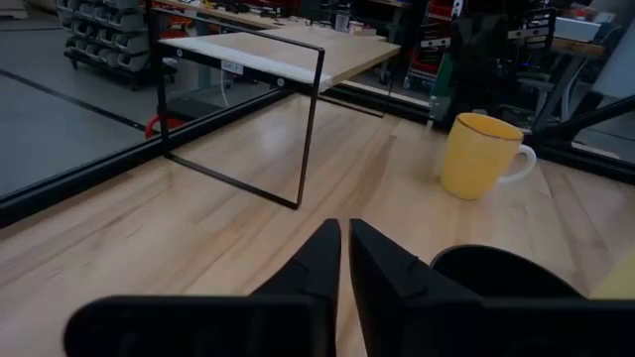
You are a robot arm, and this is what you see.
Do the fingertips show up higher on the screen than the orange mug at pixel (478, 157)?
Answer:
No
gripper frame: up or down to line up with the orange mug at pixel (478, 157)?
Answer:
Down
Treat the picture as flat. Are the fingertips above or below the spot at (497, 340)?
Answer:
Above
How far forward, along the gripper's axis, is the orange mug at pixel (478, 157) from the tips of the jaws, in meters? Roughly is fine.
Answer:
0.31 meters
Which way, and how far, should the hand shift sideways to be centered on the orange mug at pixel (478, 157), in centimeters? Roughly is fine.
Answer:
Right: 20 centimeters
